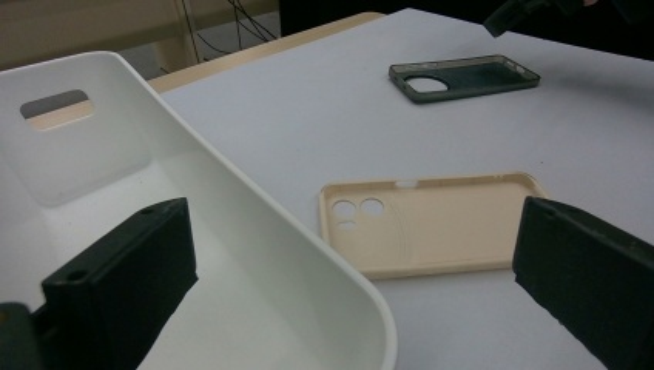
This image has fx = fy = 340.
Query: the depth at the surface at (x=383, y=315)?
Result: 3.6 in
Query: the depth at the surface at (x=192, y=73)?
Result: 19.2 in
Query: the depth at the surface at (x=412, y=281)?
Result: 8.2 in
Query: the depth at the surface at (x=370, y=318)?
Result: 3.9 in
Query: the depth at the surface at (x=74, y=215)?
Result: 9.8 in
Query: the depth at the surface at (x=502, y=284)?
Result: 8.1 in
